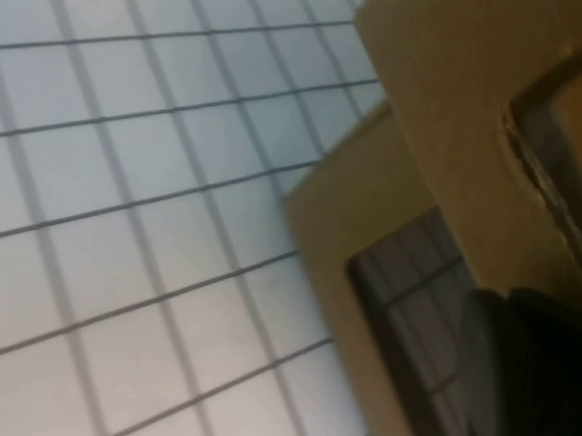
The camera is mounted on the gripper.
Need depth of the spot at pixel x=310, y=52 from the camera. Answer in cm. Just the number.
=> 39.3
Compared to the spot at pixel x=106, y=416, how much farther from the lens is the spot at pixel x=196, y=292? Answer in cm. Just the number.
=> 4.2
What is the distance between the camera and the spot at pixel x=131, y=359? Answer in cm. Just the number.
=> 24.9
Distance of the spot at pixel x=267, y=331 from the lens? Answer in cm. Just the number.
=> 28.5
Guess how far the spot at pixel x=8, y=123 is from the lens. Answer in cm. Just the number.
=> 27.1
Please report the distance between the lens and the spot at pixel x=352, y=314. Answer in cm. Just the number.
=> 26.8
Measure the straight-line distance from the spot at pixel x=106, y=416 to the spot at pixel x=131, y=359. Answer in cm. Just the number.
=> 2.5
